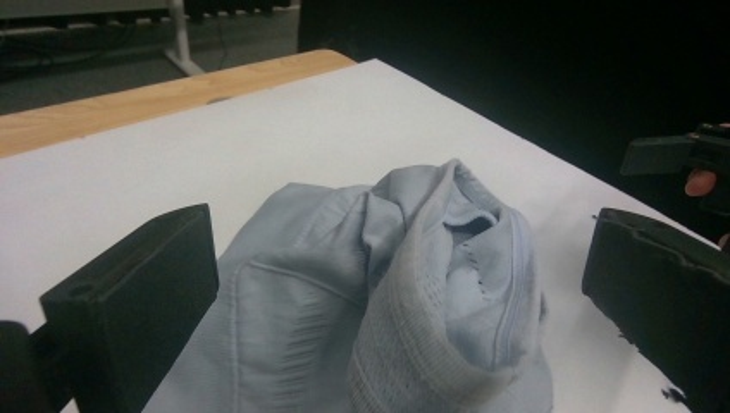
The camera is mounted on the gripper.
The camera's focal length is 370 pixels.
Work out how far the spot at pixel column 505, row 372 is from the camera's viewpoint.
Around 11.2 centimeters.
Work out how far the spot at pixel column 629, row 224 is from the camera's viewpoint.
Around 7.2 centimeters.
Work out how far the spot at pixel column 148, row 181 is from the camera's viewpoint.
Around 29.8 centimeters.
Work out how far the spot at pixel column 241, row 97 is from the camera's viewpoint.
Around 41.7 centimeters.
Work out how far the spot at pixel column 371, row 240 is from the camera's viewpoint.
Around 18.2 centimeters.
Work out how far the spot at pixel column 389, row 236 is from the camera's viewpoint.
Around 18.3 centimeters.
